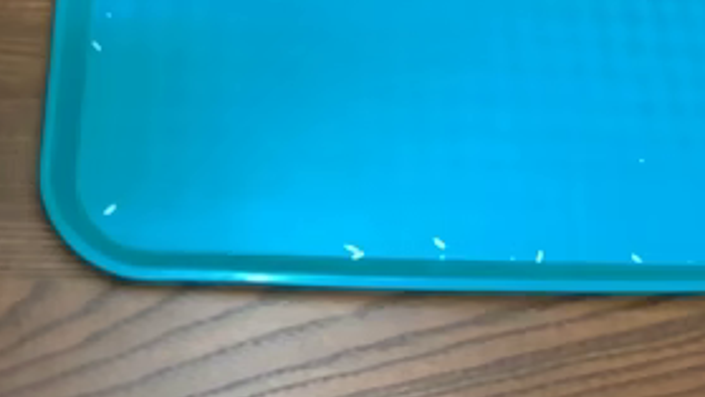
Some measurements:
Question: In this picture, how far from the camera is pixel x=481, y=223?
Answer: Seen from the camera, pixel x=481, y=223 lies at a depth of 389 mm.

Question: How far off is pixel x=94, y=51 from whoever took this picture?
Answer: Measured from the camera, pixel x=94, y=51 is 369 mm away.

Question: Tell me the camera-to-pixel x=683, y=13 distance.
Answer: The distance between the lens and pixel x=683, y=13 is 457 mm.

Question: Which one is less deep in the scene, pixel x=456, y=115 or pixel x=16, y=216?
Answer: Pixel x=456, y=115 and pixel x=16, y=216 differ in depth, and the closer of them is pixel x=16, y=216.

